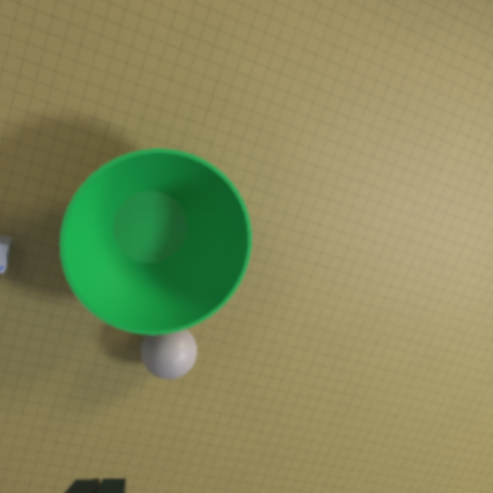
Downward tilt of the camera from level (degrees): 67
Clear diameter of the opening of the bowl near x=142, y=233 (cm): 15.8
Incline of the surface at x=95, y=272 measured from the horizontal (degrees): 57
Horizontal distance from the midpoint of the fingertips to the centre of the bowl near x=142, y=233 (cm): 6.5
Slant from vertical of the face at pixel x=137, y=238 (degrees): 90
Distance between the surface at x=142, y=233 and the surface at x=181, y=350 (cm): 12.0
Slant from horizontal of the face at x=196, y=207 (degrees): 54
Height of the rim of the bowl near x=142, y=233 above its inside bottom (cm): 6.8
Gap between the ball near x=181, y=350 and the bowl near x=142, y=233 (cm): 2.9
